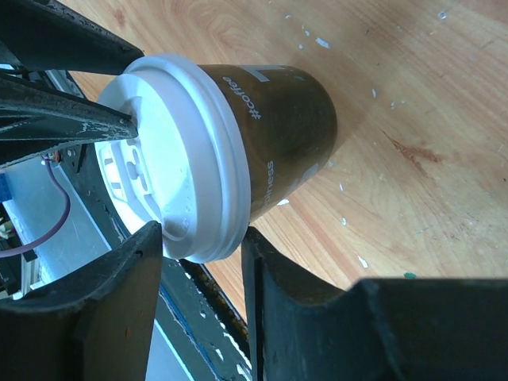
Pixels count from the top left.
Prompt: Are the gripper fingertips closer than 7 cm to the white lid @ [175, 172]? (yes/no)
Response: yes

